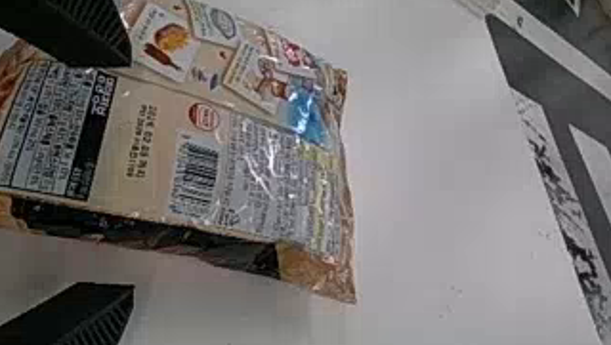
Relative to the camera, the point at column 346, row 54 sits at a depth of 401 mm.
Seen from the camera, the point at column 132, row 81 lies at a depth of 186 mm.
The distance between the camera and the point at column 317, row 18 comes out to 402 mm.
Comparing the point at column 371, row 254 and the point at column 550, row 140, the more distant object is the point at column 550, row 140.
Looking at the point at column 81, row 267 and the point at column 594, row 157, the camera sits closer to the point at column 81, row 267.
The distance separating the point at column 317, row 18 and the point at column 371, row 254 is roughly 236 mm.
